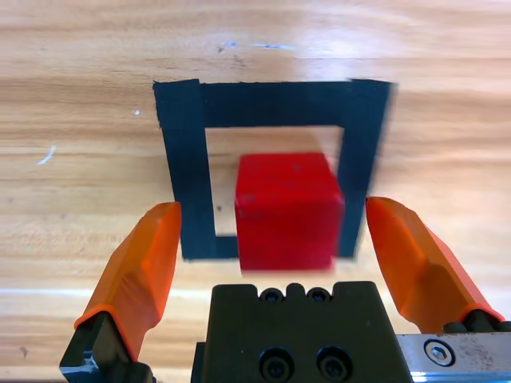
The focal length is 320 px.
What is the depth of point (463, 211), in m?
0.165
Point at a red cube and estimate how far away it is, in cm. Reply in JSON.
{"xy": [290, 199], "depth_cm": 11.2}
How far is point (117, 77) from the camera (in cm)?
13.2
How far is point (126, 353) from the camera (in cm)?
8.5
